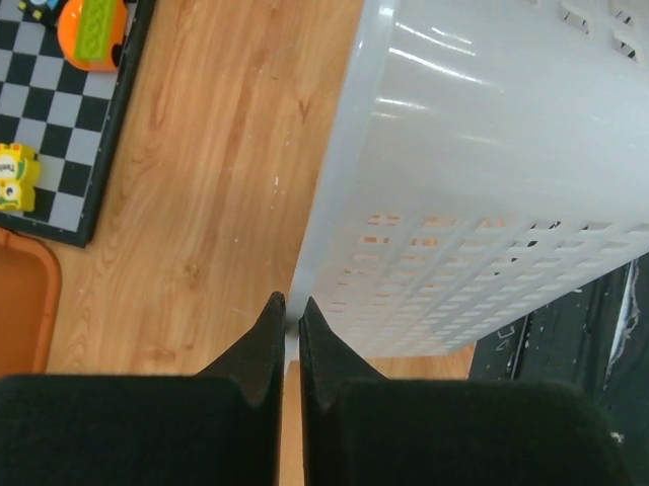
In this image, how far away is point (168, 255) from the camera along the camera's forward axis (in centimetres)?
43.8

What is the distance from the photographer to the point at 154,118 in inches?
17.95

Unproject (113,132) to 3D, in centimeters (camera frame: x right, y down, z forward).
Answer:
(-22.2, -11.7, 44.4)

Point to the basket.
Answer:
[505, 152]

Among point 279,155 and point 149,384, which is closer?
point 149,384

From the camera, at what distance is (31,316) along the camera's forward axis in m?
0.44

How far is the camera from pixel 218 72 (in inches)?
17.69

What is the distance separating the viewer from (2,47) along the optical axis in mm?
473

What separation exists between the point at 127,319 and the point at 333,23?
1.197ft

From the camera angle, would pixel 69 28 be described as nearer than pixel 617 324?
No

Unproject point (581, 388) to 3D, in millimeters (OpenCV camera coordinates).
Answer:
(208, 118, 366)

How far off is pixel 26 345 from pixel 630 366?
560 millimetres

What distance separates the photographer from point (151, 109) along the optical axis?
1.500ft

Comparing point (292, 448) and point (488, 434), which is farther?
point (292, 448)

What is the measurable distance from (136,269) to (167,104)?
0.18 meters

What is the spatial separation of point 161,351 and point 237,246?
132 millimetres

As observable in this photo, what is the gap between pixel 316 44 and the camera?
17.13 inches

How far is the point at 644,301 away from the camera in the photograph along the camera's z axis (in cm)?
36.5
